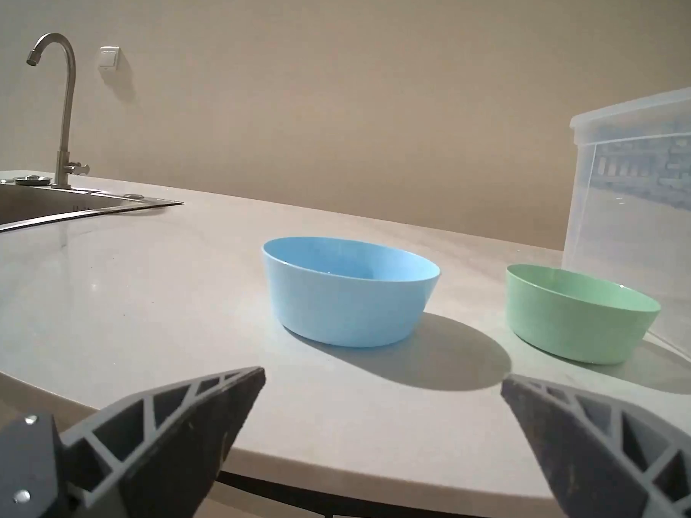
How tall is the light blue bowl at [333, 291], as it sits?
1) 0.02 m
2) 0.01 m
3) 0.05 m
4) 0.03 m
3
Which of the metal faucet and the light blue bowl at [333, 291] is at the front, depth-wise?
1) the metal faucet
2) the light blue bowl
2
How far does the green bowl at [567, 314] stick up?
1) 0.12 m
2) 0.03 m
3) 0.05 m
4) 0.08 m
3
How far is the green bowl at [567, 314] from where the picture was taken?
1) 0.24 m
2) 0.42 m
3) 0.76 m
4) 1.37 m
1
